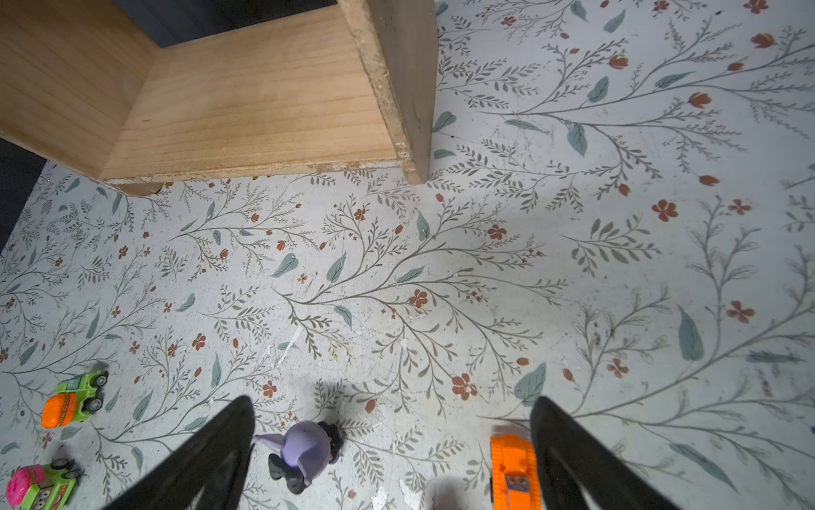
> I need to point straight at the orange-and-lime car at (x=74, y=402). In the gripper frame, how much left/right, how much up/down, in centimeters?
Move the gripper 33.3 cm to the left and 18.5 cm down.
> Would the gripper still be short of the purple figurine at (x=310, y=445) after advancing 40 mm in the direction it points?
Yes.
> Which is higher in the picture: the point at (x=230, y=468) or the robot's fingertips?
The robot's fingertips are higher in the picture.
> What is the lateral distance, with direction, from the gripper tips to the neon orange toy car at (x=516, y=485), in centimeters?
Best guess: 7.7 cm to the right.
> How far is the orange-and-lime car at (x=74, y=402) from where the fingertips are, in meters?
I estimate 0.407 m.
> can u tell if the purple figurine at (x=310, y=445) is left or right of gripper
I'm going with left.
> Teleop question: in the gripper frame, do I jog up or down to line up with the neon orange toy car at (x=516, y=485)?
Move down.
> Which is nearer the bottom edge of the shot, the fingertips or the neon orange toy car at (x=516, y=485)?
The neon orange toy car at (x=516, y=485) is closer to the bottom edge than the fingertips.
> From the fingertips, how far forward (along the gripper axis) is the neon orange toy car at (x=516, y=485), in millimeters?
About 32 mm.
